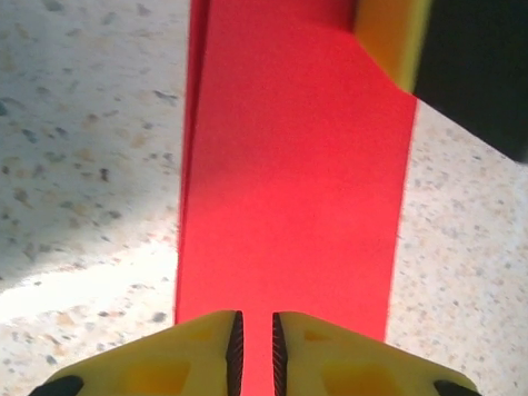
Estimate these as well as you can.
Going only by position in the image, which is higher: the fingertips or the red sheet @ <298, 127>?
The red sheet @ <298, 127>
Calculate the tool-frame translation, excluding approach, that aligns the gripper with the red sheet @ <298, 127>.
Right by 1.3 centimetres; up by 2.1 centimetres
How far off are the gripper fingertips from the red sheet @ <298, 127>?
About 7.1 centimetres
